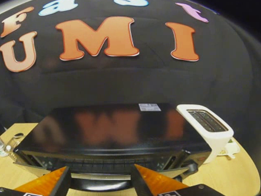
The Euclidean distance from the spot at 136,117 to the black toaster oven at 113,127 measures 7.7 centimetres.
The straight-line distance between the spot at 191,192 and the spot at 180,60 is 63.1 centimetres.
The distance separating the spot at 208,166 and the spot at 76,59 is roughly 73.0 centimetres.
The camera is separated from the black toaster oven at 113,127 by 29.2 centimetres.
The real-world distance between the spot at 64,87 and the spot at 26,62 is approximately 28.1 centimetres.
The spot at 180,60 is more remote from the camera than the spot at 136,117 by 25.3 centimetres.
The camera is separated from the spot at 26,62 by 55.1 centimetres.
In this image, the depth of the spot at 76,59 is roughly 57.0 centimetres.
